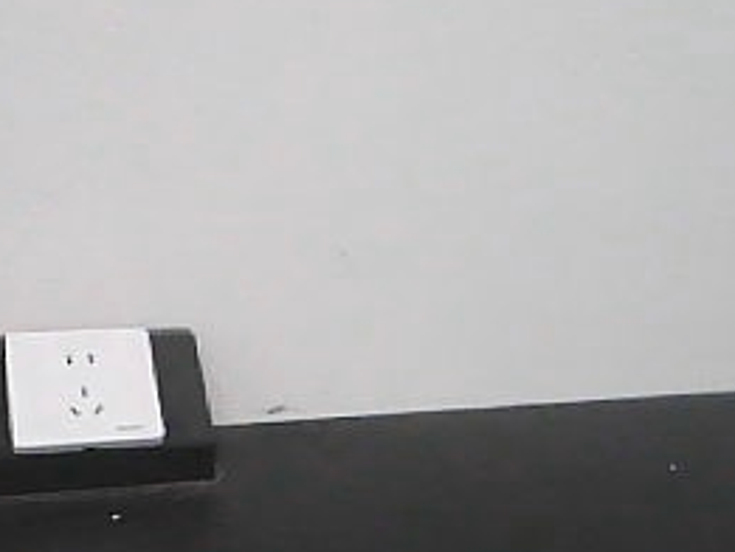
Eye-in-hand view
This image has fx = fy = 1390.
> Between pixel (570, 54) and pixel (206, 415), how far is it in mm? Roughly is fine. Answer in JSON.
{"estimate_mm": 322}
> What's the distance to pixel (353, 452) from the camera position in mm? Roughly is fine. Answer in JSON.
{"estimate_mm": 852}
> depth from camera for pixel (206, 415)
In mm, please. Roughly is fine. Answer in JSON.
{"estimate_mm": 814}
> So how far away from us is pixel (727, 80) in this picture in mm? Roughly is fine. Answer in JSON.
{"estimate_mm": 923}
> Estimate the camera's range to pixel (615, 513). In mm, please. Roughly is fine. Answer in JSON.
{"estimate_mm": 781}
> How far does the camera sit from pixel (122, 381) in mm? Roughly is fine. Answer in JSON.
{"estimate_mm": 813}
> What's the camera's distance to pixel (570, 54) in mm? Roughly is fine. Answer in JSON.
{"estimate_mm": 887}
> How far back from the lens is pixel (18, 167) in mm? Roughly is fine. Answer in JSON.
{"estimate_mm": 814}
